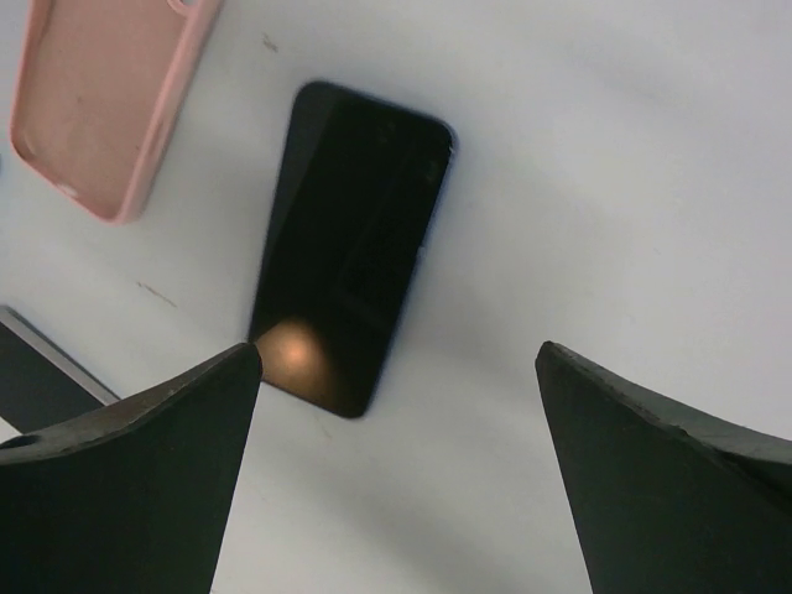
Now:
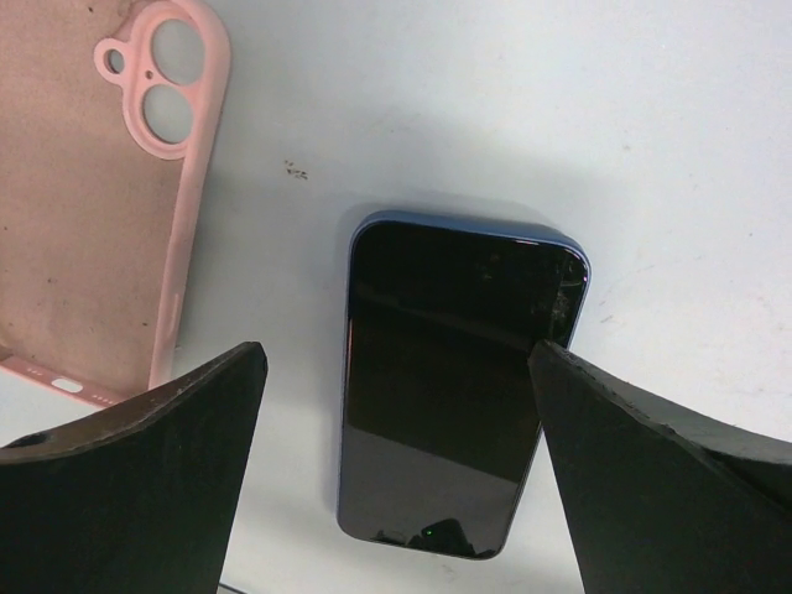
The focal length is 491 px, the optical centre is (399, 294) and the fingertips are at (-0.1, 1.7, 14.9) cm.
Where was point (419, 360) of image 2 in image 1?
[327, 204]
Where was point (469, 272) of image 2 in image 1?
[372, 134]
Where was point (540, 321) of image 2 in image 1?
[416, 184]
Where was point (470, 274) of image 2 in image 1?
[373, 135]
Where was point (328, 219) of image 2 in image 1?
[285, 87]
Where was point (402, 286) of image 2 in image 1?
[324, 137]
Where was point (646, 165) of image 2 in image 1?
[511, 77]
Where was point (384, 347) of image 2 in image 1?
[303, 188]
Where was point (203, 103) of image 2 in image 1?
out of view
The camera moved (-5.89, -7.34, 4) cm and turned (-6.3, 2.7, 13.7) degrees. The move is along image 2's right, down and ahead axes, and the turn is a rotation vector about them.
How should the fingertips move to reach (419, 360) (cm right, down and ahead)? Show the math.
In image 1: (327, 204)
Lens distortion: small
With the camera's turn undone = (327, 204) rotated by (6.3, -2.7, -13.7) degrees = (275, 170)
Disparity in y = 170 - 360 = -190 px
Pixels from centre = 170 - 294 = -124 px
Depth = (focal length * move down - pixels from centre * move ahead) / disparity = (491 * (-7.34) - (-124) * 4) / (-190) = (-3603.94 - (-496)) / (-190) = -3107.94 / (-190) = 16.4 cm
Right of the camera = (x - centre x) * depth / focal length = (419 - 399) * 16.4 / 491 = 0.7 cm
Down from the camera = (y - centre y) * depth / focal length = (360 - 294) * 16.4 / 491 = 2.2 cm
From the fingertips = (right, down, depth) - fingertips = (0.7, 2.2, 16.4) - (-0.1, 1.7, 14.9) = (0.8, 0.5, 1.5) cm
Would the fingertips close on that exact spot? maybe
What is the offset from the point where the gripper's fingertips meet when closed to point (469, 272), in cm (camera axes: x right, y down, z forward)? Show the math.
In image 1: (372, 134)
Lens distortion: small
With the camera's turn undone = (372, 134) rotated by (6.3, -2.7, -13.7) degrees = (302, 86)
Disparity in y = 86 - 272 = -186 px
Pixels from centre = 86 - 294 = -208 px
Depth = (focal length * move down - pixels from centre * move ahead) / disparity = (491 * (-7.34) - (-208) * 4) / (-186) = (-3603.94 - (-832)) / (-186) = -2771.94 / (-186) = 14.9 cm
Right of the camera = (x - centre x) * depth / focal length = (469 - 399) * 14.9 / 491 = 2.1 cm
Down from the camera = (y - centre y) * depth / focal length = (272 - 294) * 14.9 / 491 = -0.7 cm
From the fingertips = (right, down, depth) - fingertips = (2.1, -0.7, 14.9) - (-0.1, 1.7, 14.9) = (2.2, -2.4, 0.0) cm
Would the fingertips close on that exact spot? no
